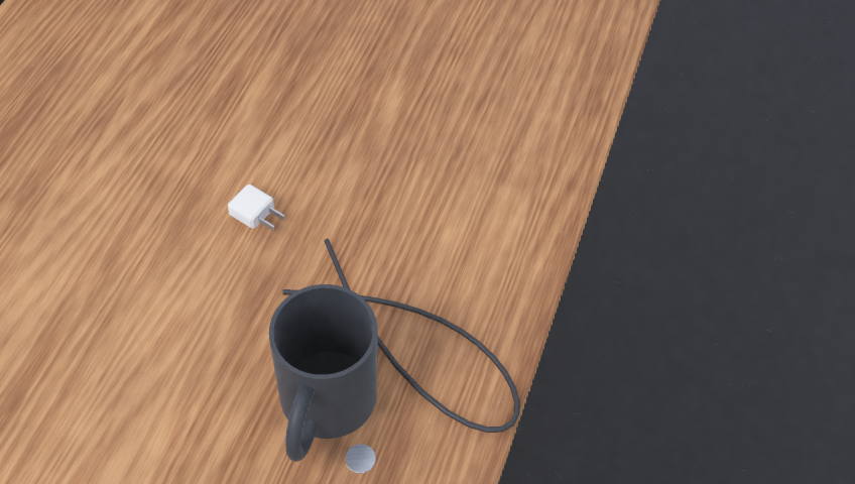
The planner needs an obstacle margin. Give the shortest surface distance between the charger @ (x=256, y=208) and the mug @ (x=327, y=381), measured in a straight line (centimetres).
11.1
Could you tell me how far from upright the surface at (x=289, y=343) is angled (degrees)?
0
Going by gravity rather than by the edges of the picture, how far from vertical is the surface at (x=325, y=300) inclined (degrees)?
0
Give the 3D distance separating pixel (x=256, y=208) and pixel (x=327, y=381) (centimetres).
21.1
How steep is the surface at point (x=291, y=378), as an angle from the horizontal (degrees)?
90
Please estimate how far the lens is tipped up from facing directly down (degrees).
34
